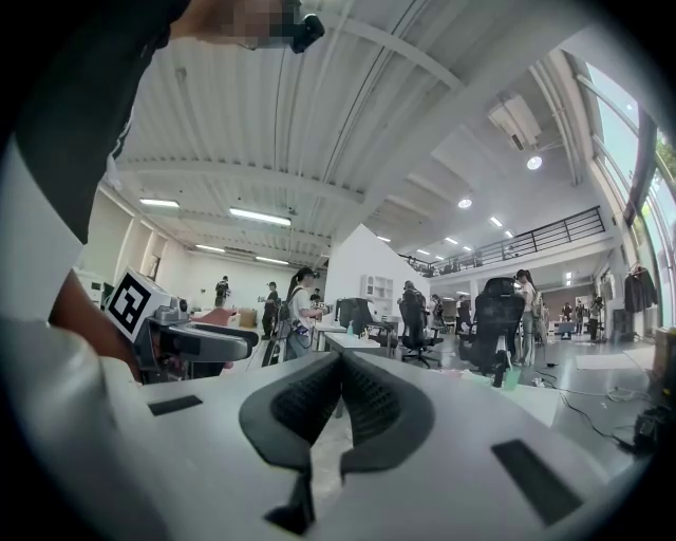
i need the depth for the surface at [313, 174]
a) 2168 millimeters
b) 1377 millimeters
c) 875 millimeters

a) 2168 millimeters

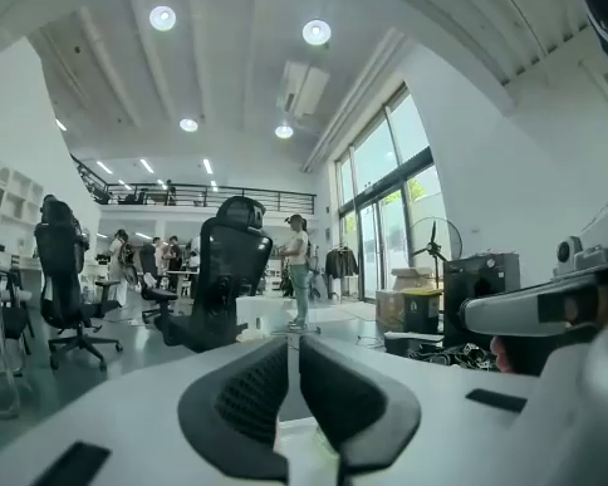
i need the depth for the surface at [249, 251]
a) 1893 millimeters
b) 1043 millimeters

b) 1043 millimeters

